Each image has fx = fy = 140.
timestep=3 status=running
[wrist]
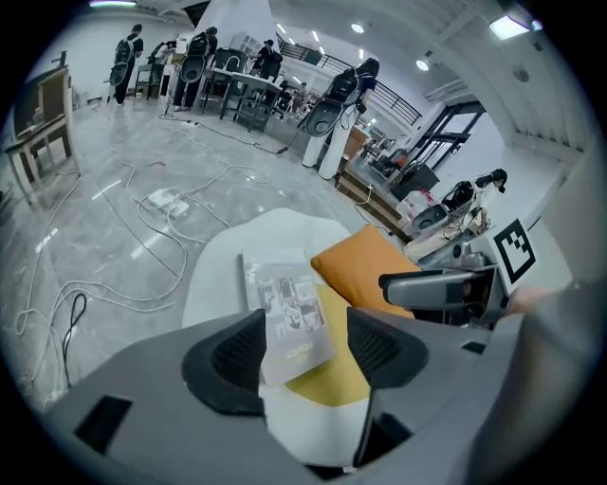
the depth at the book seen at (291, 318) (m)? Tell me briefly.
Somewhere near 0.257 m.
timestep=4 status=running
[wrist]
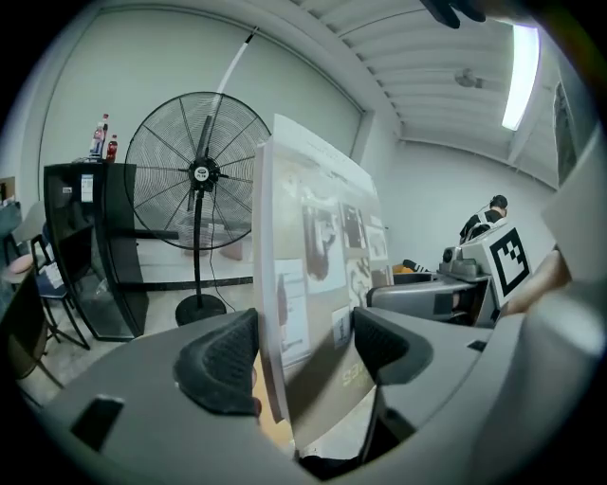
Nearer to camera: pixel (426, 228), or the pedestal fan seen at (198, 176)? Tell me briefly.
It's the pedestal fan seen at (198, 176).
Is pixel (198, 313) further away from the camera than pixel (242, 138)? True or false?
True.
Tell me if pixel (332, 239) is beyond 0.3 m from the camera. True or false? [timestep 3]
True.
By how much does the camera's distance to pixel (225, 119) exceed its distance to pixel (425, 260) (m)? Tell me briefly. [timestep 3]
About 0.365 m.
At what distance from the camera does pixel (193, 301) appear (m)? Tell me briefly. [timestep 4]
Roughly 0.931 m from the viewpoint.
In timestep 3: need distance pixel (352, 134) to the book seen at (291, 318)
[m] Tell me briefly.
Around 1.984 m.
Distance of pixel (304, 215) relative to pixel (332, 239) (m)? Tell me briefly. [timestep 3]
Roughly 0.147 m in a straight line.
